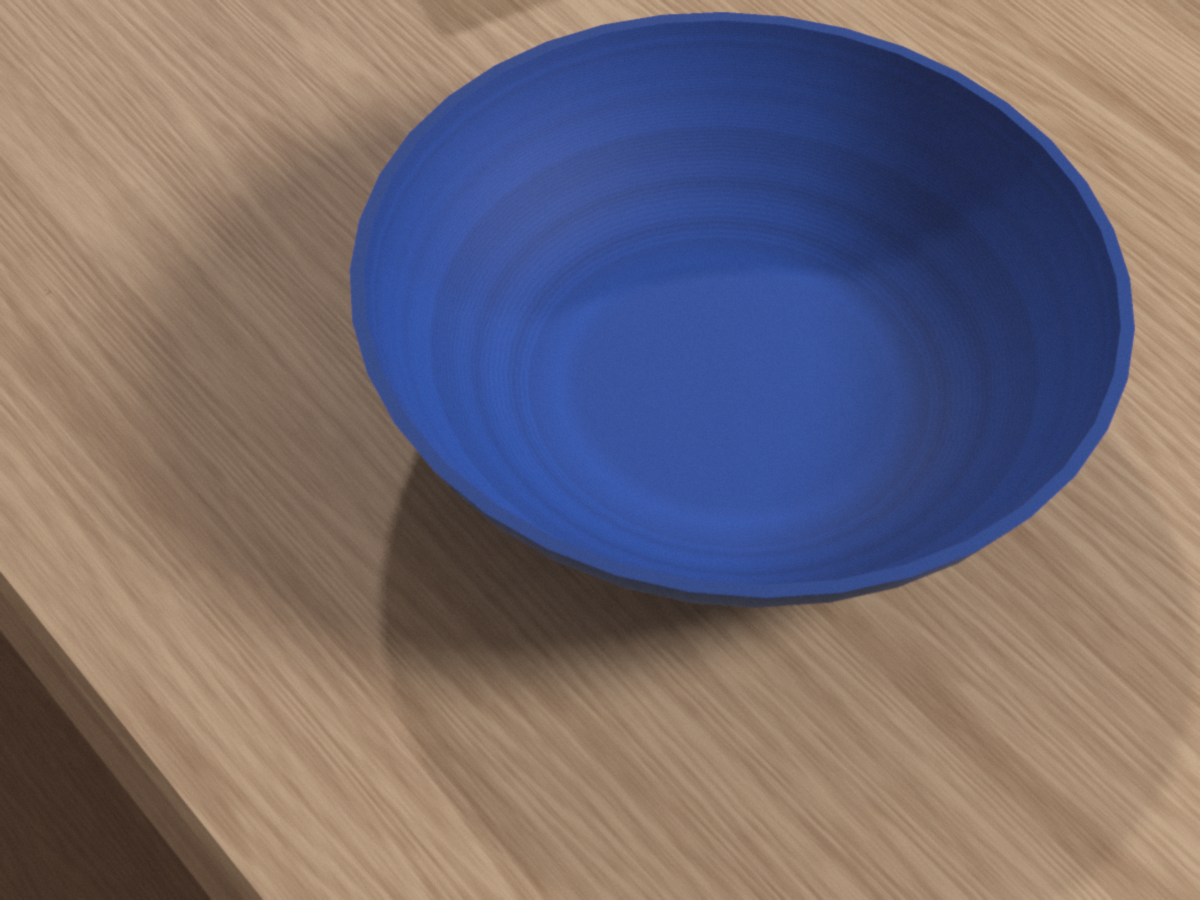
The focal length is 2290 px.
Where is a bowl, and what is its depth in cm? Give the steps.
Location: (741, 307)
Endpoints: (350, 279), (1133, 339)
Span in the image = √((1133 − 350)² + (339 − 279)²) = 785 px
True span ≈ 16.5 cm
Distance = focal length × true span ÷ span in the image = 2290 × 16.5 ÷ 785 = 48.1 cm
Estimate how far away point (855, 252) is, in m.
0.539
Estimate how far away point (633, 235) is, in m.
0.541
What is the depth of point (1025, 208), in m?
0.519
